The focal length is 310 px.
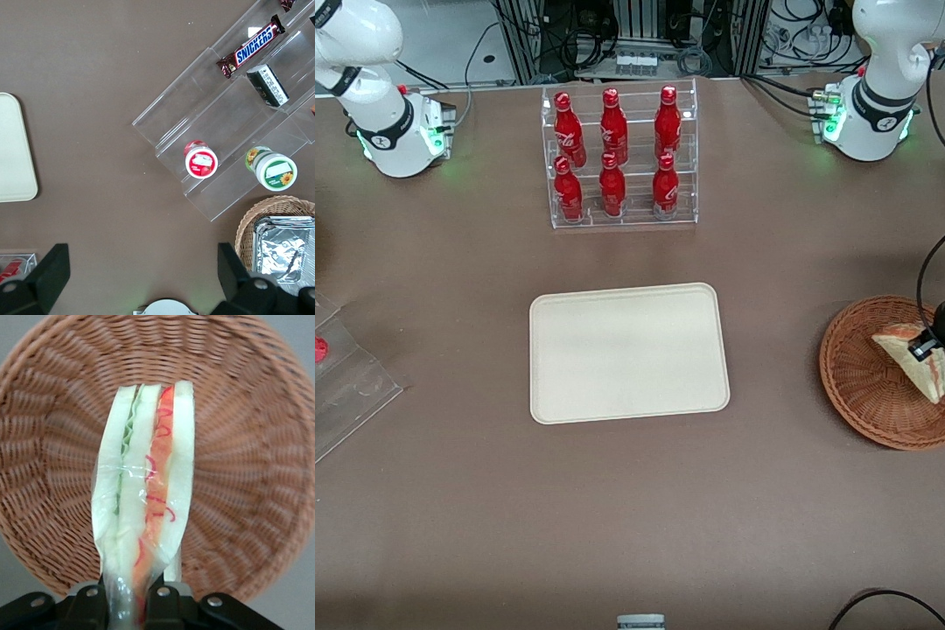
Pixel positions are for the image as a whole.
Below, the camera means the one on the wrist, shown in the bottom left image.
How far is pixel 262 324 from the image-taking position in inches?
8.55

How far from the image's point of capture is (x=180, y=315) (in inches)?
9.06

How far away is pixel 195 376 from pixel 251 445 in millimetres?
81

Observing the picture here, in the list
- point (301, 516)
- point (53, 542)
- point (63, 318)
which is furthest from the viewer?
point (53, 542)

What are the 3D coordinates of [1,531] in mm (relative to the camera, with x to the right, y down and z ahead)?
(-142, 54, 280)

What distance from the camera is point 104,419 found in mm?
288

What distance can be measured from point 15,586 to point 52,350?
0.895ft

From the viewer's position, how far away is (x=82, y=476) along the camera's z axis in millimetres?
304

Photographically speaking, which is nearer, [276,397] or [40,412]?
[276,397]

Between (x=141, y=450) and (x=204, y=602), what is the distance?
7.3cm

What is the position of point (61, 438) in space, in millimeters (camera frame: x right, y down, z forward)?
(-93, -33, 298)

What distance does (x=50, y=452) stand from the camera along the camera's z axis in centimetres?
30.1

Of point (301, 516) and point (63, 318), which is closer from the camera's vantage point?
point (63, 318)

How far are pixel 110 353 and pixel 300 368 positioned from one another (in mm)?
158

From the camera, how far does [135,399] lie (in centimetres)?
16.4

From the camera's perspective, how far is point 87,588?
0.12 m

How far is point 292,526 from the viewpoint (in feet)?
0.85
